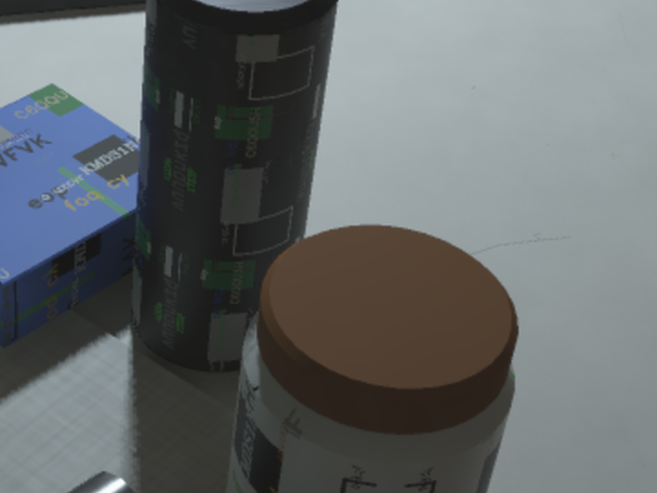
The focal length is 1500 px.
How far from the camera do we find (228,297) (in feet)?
1.488

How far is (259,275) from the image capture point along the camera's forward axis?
1.483ft

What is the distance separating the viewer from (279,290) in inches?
14.27

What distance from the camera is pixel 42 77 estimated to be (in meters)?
0.595

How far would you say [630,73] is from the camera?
64.5cm

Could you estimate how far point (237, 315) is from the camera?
459 millimetres

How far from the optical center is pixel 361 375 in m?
0.343
